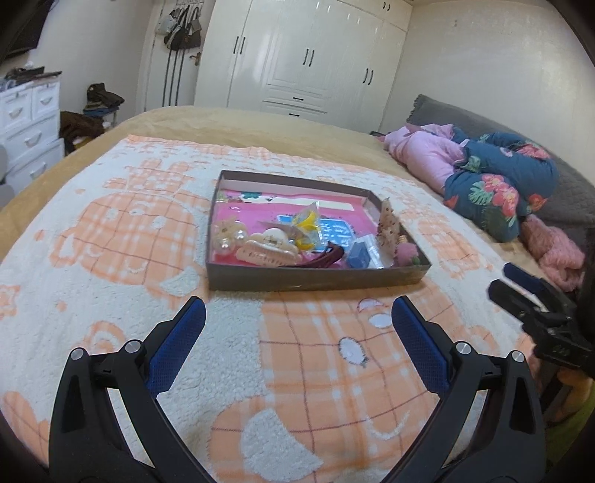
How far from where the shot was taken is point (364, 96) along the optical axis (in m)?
2.418

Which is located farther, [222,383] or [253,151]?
[253,151]

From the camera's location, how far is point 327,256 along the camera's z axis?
0.266 m

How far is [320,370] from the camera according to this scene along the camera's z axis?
17.3 cm

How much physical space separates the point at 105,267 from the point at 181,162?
1.072 feet

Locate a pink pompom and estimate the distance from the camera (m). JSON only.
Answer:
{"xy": [405, 255], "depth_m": 0.282}

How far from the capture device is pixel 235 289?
227mm

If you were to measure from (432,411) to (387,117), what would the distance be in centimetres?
314.7

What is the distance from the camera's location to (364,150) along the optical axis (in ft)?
3.670

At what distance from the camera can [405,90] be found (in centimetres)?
215.6

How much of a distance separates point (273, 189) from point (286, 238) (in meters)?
0.175

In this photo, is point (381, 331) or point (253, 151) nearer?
point (381, 331)

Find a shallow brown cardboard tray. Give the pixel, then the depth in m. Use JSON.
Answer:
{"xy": [316, 279], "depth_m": 0.242}

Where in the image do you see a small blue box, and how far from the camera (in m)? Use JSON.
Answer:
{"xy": [359, 256], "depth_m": 0.277}

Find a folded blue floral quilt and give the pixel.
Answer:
(495, 182)

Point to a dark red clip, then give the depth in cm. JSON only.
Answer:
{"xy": [325, 258], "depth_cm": 26.4}

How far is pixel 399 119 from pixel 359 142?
157.1 centimetres

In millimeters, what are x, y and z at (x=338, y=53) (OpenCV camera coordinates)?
(488, -2153, 2025)

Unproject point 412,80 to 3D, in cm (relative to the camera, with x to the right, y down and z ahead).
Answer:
(138.0, -186.4, 199.8)

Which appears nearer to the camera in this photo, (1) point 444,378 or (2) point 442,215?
(1) point 444,378

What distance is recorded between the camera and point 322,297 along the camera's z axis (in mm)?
252

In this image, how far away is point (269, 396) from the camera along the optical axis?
14.3 centimetres
